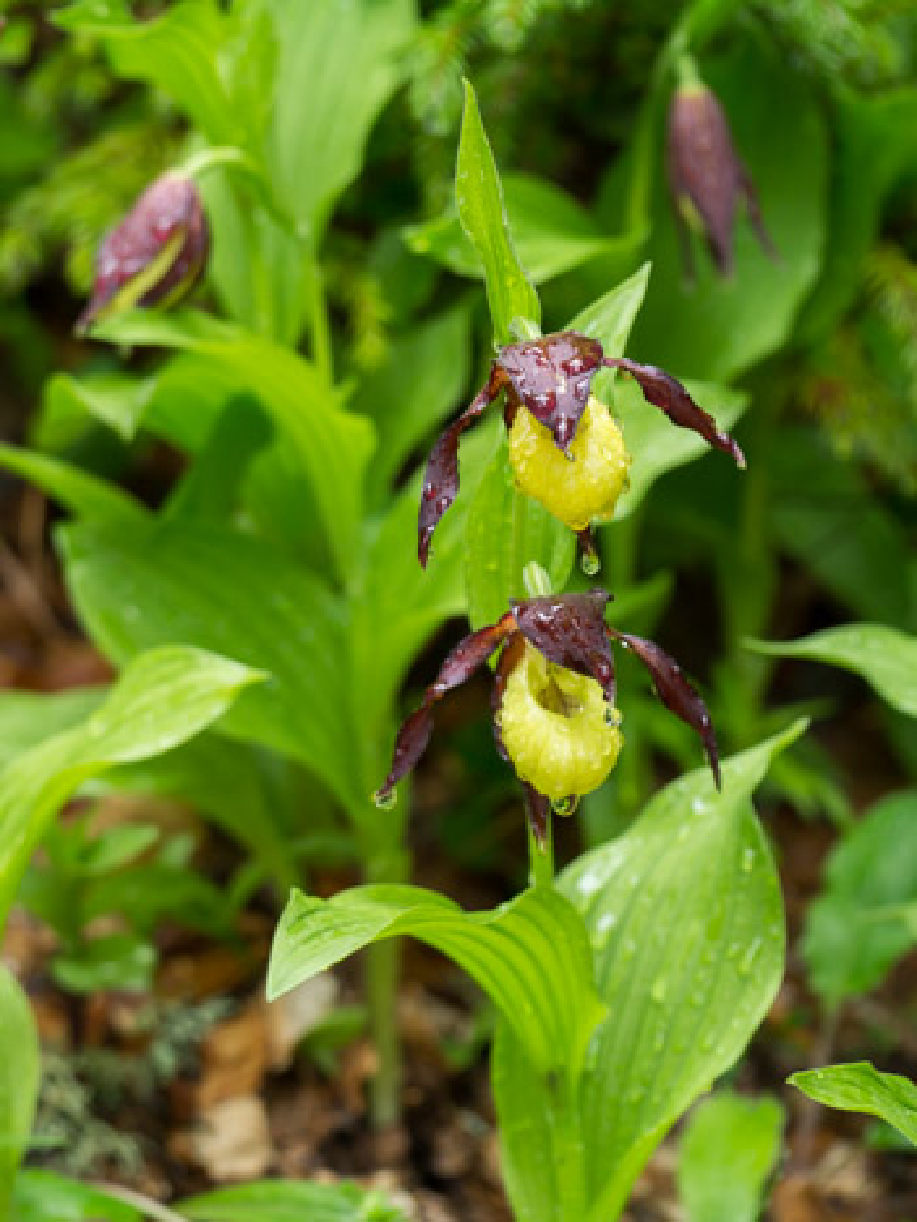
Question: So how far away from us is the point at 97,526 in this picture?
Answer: 59.8 centimeters

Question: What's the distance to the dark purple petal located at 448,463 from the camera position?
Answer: 42.4 centimeters

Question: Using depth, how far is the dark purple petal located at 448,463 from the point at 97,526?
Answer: 19.9 centimeters

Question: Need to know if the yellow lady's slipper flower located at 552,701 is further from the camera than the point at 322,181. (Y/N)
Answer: N

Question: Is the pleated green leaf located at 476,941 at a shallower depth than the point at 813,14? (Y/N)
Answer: Y

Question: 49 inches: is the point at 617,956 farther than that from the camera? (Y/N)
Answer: N

